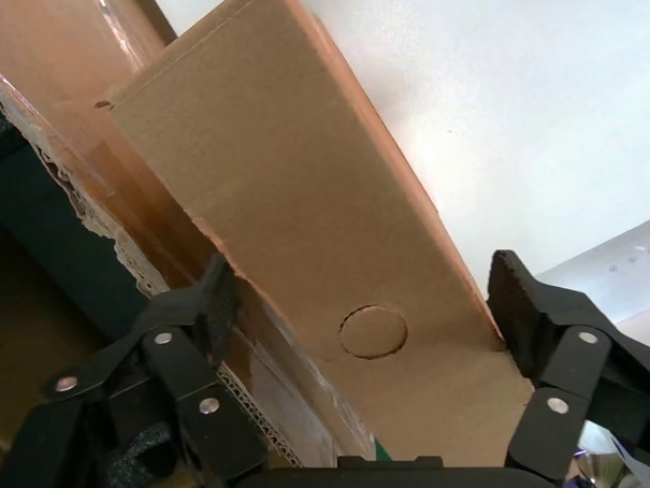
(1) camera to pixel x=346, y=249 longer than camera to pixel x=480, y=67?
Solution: No.
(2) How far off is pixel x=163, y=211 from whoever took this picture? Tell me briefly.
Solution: Along the camera's viewing axis, pixel x=163, y=211 is 8.0 inches out.
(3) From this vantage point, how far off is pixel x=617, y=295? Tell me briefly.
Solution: Pixel x=617, y=295 is at a depth of 36.6 inches.
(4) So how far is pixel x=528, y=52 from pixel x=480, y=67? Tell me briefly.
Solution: A straight line from pixel x=528, y=52 to pixel x=480, y=67 would be 1.4 inches long.
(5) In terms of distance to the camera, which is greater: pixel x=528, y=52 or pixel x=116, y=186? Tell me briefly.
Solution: Between pixel x=528, y=52 and pixel x=116, y=186, the greater distance from the camera belongs to pixel x=528, y=52.
